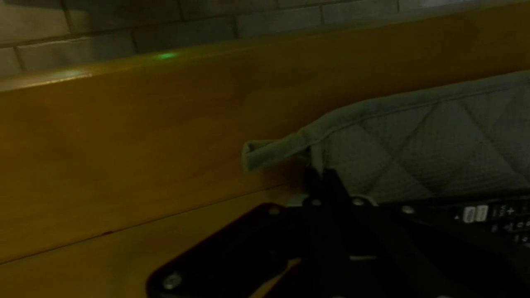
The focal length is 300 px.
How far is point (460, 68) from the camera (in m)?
0.204
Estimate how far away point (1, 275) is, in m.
0.158
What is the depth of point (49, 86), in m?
0.143
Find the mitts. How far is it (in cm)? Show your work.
Position in the image: (414, 145)
Edge pixels: (384, 97), (394, 201)
Apparent size = √((394 − 384)² + (201 − 97)²) = 104 px
True size ≈ 6.6 cm
Distance = focal length × true size ÷ apparent size = 300 × 6.6 ÷ 104 = 19.0 cm
